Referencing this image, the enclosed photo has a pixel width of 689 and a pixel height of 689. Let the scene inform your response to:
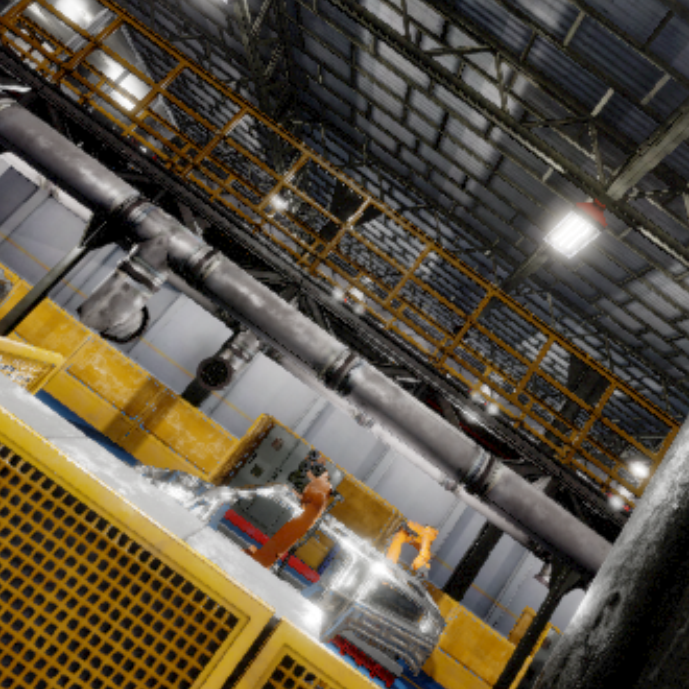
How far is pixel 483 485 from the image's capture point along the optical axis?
7595 mm

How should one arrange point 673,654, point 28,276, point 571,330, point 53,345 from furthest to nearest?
point 28,276, point 571,330, point 53,345, point 673,654

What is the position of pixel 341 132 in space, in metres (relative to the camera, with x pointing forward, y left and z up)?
(17.78, -0.03, 5.75)

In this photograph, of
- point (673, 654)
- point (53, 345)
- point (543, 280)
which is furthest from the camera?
point (543, 280)

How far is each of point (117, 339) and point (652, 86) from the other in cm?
772

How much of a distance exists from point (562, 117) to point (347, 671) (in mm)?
10034

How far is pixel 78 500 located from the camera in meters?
2.78

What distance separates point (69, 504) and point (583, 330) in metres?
17.4

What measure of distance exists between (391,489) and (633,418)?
12703mm

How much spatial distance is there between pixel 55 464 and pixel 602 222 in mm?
8953

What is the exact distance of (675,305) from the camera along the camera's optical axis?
43.4ft

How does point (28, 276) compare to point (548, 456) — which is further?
point (28, 276)

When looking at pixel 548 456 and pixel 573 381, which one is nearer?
pixel 548 456

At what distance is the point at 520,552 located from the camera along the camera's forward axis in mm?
31050

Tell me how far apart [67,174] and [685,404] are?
16318 mm

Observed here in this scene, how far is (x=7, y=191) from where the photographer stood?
33711 millimetres

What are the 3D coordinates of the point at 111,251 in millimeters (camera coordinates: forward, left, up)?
(33092, 10294, 4510)

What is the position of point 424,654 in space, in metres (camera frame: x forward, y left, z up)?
(8.95, -1.13, -3.91)

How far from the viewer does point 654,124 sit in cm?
906

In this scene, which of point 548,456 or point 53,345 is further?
point 53,345

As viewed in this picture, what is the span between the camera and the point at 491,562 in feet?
102

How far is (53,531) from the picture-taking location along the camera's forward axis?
9.08 feet

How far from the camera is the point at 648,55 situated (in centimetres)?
792
